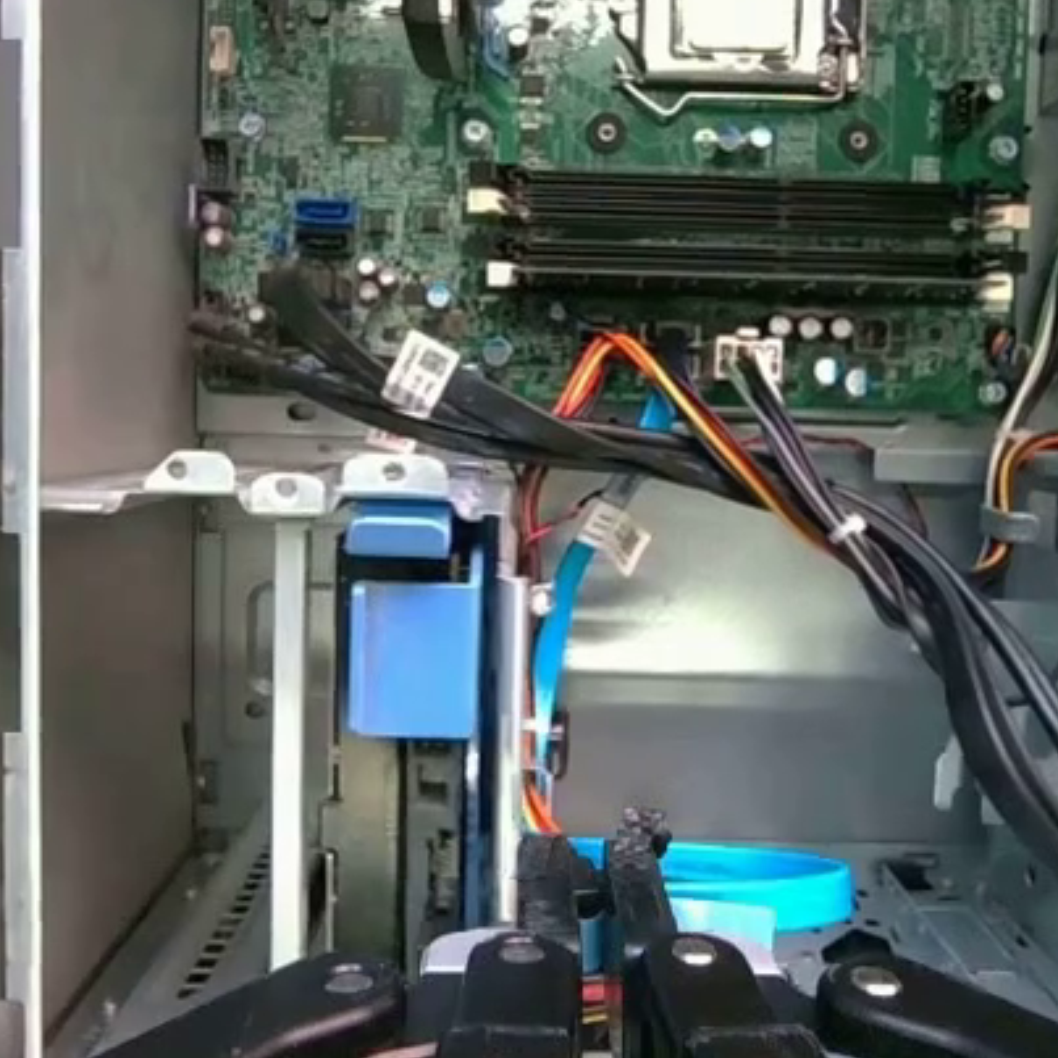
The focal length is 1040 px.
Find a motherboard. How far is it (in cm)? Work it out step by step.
Pixel: (678, 90)
Edge pixels: (203, 103), (1024, 124)
Apparent size = sqrt((1024 - 203)^2 + (124 - 103)^2) = 821 px
Actual size: about 24.4 cm
Distance = focal length * actual size / apparent size = 1040 * 24.4 / 821 = 30.9 cm
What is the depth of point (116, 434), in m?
0.25
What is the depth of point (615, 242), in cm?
30.1
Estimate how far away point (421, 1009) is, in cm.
10.8
